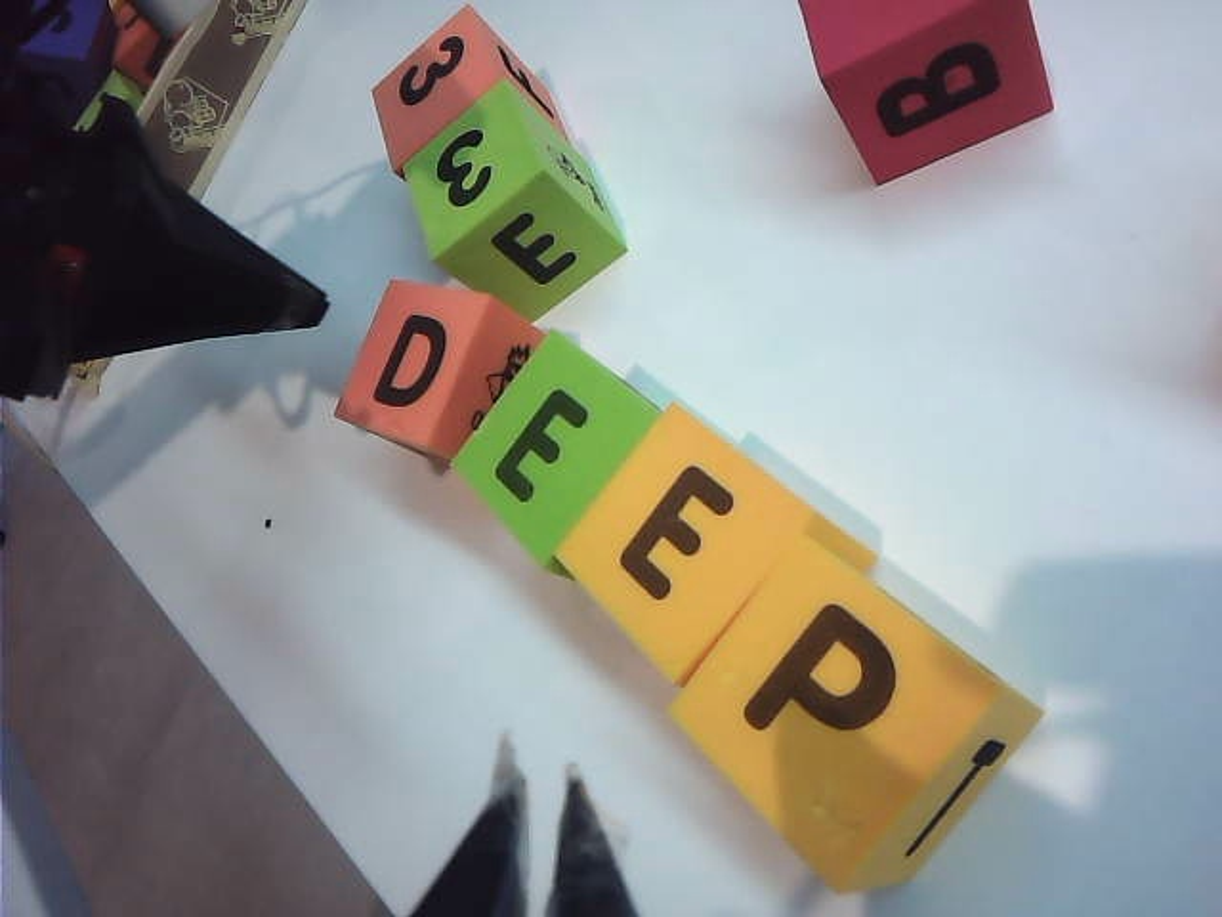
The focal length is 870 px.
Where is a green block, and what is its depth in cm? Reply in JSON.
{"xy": [518, 197], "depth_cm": 27.9}
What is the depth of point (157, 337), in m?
0.27
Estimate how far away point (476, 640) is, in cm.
29.2
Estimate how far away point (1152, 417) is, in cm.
20.5
